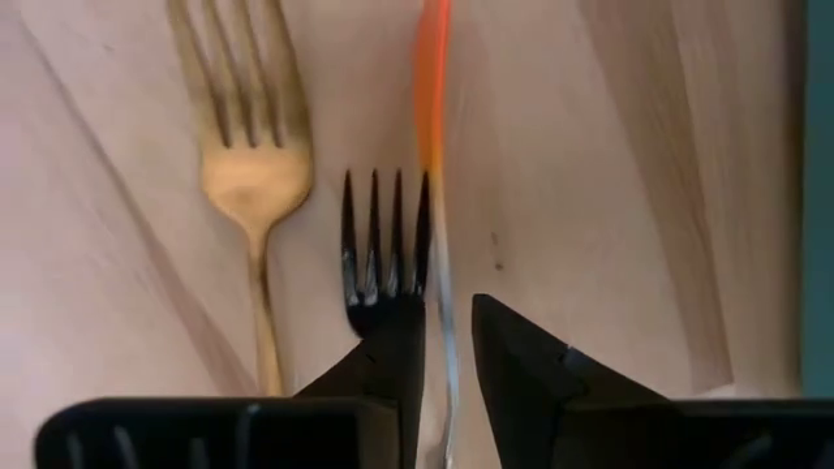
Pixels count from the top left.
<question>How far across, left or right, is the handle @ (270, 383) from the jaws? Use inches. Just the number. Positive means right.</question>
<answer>-2.0</answer>
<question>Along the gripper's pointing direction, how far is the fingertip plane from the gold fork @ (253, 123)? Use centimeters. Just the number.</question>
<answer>0.6</answer>
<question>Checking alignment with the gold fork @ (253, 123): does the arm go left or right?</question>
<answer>left</answer>
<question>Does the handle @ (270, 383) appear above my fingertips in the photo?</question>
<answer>no</answer>
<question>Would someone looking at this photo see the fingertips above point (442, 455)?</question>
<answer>yes</answer>
